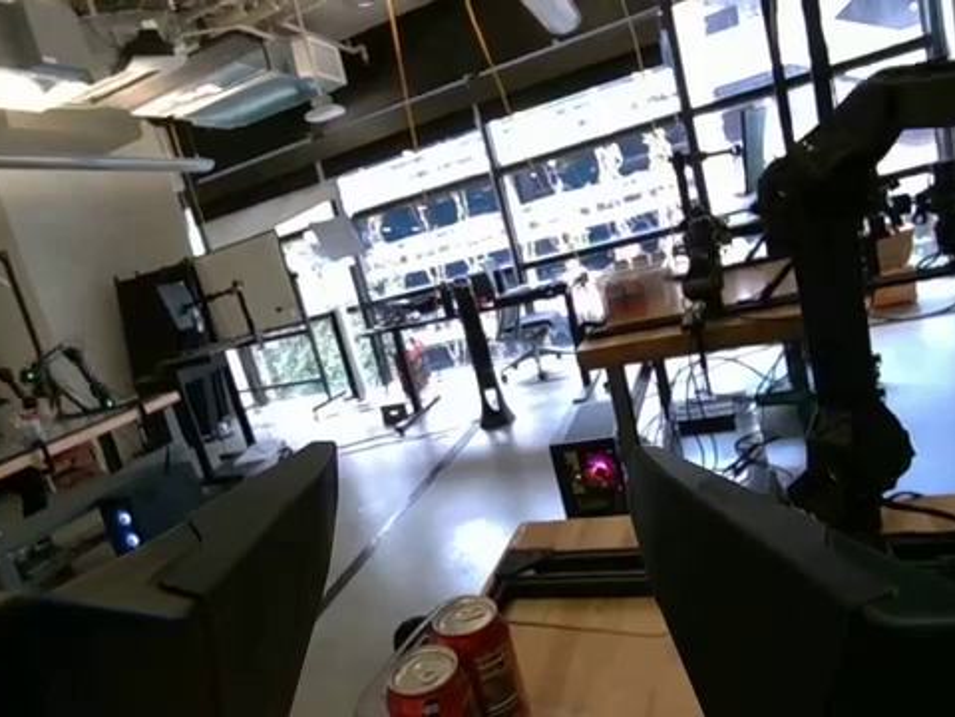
Depth reading at the red can @ x=468, y=626? Give it in inches. Just the number. 20.1
What's the image-vertical offset of the red can @ x=468, y=626 from the gripper's line in the wrist camera? Give it in inches. Just the number. Positive means up. -12.4
